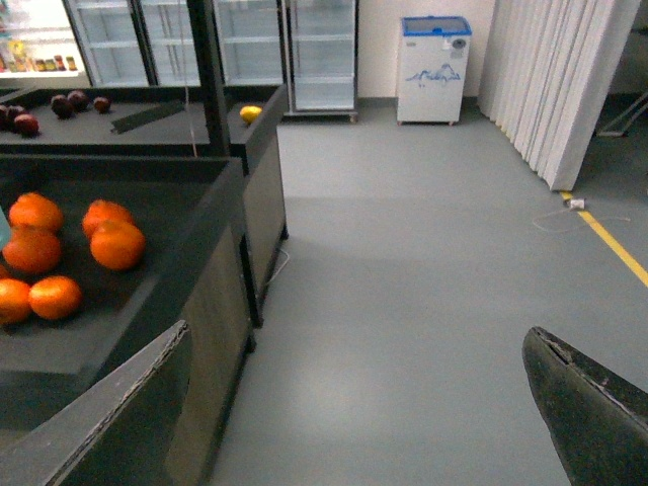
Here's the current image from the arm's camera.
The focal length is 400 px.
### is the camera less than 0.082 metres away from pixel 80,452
yes

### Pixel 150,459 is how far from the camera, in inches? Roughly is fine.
3 inches

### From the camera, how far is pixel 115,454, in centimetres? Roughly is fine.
7 centimetres

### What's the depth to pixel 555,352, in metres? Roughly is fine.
0.09 metres

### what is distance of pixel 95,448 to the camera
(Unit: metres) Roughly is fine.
0.06 metres

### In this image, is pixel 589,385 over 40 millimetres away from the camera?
yes

